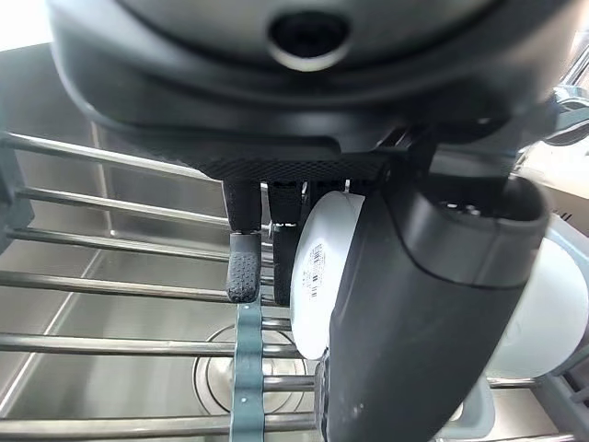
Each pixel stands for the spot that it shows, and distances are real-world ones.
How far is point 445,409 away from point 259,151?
75 millimetres

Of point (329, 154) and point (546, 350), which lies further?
point (546, 350)

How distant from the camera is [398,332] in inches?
2.40

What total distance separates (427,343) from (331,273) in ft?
0.109

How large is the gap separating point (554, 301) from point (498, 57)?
0.082 m

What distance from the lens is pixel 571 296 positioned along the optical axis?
89 mm

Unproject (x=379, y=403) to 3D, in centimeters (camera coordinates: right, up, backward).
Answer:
(1.7, -4.2, -6.8)

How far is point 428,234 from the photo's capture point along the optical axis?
0.052m

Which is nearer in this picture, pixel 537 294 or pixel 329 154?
pixel 329 154

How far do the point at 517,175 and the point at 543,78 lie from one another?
0.061ft

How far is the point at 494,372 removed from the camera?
9.7cm

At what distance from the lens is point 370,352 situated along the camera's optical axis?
0.215 ft

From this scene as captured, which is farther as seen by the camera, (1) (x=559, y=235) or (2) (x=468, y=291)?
(1) (x=559, y=235)

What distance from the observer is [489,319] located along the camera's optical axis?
5.7 cm

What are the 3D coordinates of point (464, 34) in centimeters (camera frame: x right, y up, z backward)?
(2.4, 3.1, -4.3)

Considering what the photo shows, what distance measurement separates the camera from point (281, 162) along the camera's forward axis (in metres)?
0.079

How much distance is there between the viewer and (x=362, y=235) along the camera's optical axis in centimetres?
6.7
